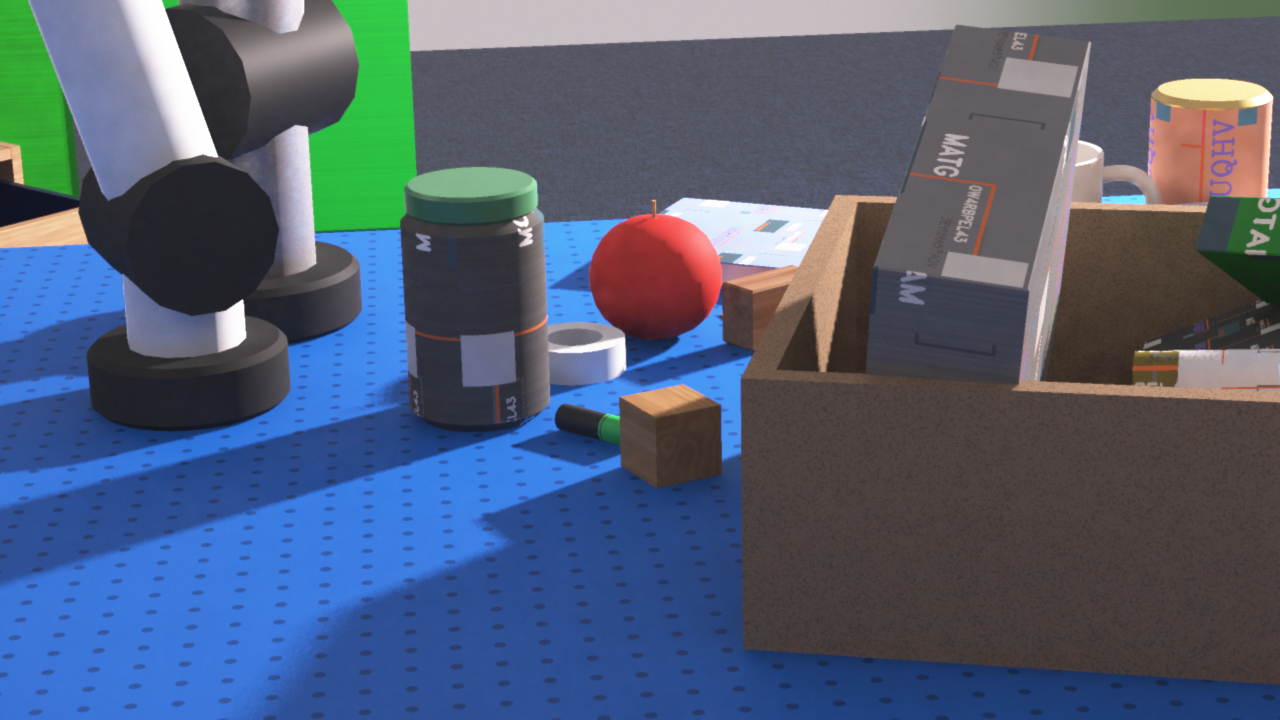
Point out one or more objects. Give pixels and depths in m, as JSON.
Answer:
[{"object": "battery", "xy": [588, 423], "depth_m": 1.296}, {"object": "block", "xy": [670, 436], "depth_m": 1.227}]

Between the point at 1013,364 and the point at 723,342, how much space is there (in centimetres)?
47.4

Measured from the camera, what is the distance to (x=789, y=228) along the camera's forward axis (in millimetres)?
1623

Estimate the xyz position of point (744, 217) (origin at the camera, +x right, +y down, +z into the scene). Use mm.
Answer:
(69, -94, 1651)

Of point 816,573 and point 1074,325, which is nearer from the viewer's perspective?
point 816,573

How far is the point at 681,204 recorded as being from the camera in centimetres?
168.7

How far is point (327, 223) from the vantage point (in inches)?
166.72

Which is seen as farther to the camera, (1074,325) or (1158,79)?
(1158,79)

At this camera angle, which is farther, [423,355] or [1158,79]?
[1158,79]

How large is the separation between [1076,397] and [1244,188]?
0.607 metres

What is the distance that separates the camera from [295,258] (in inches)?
58.42

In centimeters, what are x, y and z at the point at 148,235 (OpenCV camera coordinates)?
(-25.4, -6.4, 129.2)

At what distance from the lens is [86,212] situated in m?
1.351

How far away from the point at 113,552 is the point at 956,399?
41.8 cm

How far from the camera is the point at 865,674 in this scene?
1026 millimetres

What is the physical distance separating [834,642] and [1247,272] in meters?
0.295

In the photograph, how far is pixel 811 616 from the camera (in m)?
1.038

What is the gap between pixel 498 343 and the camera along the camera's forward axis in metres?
1.297
